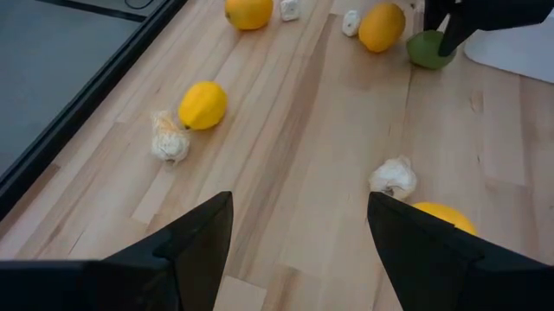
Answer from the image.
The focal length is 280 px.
**Question:** Which direction, as seen by the camera, would carry the garlic bulb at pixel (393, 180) away from the yellow fruit at pixel (202, 107) rather than toward it: right or left?
**Answer:** right

**Question:** To group a napkin with the garlic bulb, which side of the photo, right or left, should it be placed on?
**Answer:** right

**Question:** Scanning the image from left to right, is the green oval fruit at pixel (424, 43) passed before the yellow fruit at pixel (202, 107)?
**Answer:** no

**Question:** If a hook dragged the green oval fruit at pixel (424, 43) horizontally until it lined up with the picture's centre, would it move left or right?
**Answer:** left

